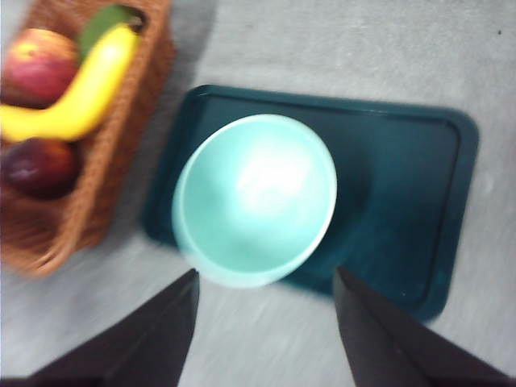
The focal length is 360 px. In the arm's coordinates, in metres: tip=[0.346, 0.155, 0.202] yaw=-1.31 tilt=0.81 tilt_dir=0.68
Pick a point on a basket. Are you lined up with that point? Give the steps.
Basket: pixel (97, 202)
Going straight down, the gripper lands at: (353, 306)
Error right in the picture: about -0.214 m
Error up in the picture: about 0.088 m
Picture right, in the arm's axes = (cos(yaw), sin(yaw)) = (cos(-1.31), sin(-1.31)) = (0.258, -0.966)
Picture up, in the arm's axes = (-sin(yaw), cos(yaw)) = (0.966, 0.258)
Move = error right * picture right + error up * picture up = -0.214 * (0.258, -0.966) + 0.088 * (0.966, 0.258) = (0.030, 0.229) m
New position = tip + move = (0.346, 0.155) + (0.030, 0.229) = (0.376, 0.384) m
Distance to move = sqrt(0.030^2 + 0.229^2) = 0.231 m
Lined up (within 0.02 m)? 0.231 >= 0.02, so no
